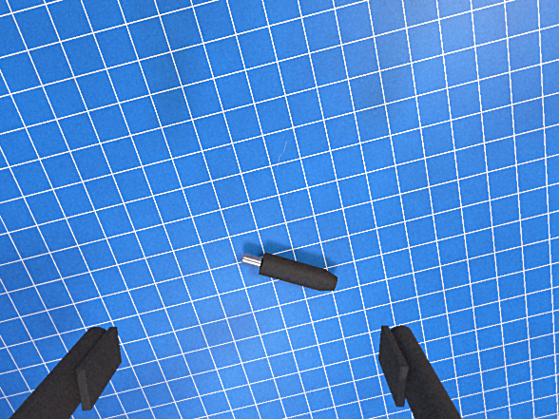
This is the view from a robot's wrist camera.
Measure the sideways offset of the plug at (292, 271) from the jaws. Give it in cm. right 1.5 centimetres
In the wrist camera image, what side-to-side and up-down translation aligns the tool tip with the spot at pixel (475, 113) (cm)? right 10.8 centimetres, up 6.9 centimetres
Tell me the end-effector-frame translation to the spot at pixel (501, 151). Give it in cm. right 12.4 centimetres, up 5.0 centimetres, forward 9.6 centimetres
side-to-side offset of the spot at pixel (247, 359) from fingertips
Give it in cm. left 1.2 centimetres
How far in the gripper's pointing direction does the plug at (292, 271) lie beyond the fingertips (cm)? 8.2 centimetres
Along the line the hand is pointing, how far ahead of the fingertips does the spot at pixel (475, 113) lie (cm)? 9.5 centimetres
